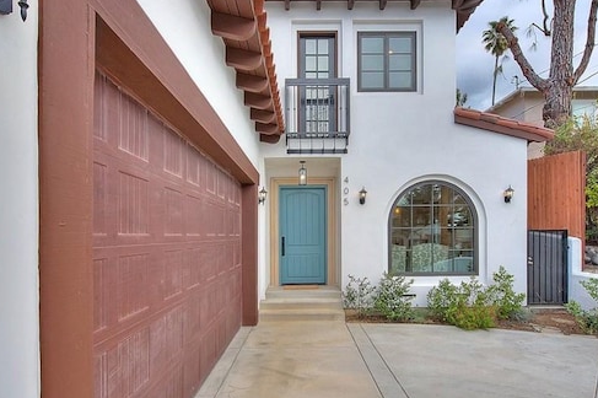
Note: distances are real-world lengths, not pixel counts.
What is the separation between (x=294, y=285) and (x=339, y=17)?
561cm

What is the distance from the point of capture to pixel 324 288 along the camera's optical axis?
358 inches

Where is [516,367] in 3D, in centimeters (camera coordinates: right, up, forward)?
(262, -204, 539)

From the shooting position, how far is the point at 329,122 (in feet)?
27.8

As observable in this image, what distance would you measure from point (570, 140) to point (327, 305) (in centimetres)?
735

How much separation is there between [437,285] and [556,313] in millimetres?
2225

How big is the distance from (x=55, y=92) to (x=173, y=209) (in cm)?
208

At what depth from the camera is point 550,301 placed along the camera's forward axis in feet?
28.6

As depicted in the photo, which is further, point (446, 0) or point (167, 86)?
point (446, 0)

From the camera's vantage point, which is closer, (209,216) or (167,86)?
(167,86)

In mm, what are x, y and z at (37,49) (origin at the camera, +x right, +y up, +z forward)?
(-871, 497, 1386)

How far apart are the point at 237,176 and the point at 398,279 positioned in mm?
3706

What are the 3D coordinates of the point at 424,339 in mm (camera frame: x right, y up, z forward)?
(1874, -2110, 6626)

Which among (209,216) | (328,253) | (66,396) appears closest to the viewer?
(66,396)

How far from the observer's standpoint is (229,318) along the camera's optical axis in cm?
607

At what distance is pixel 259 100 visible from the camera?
6043mm

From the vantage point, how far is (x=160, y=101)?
2817 millimetres

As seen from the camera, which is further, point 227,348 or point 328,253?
point 328,253

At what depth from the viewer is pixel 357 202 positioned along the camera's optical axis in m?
8.50

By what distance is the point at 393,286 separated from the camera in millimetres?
8044

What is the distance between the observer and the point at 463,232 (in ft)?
28.4

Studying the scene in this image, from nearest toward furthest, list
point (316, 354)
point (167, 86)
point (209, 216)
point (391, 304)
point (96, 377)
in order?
point (96, 377) → point (167, 86) → point (209, 216) → point (316, 354) → point (391, 304)

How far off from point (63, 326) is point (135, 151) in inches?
57.9
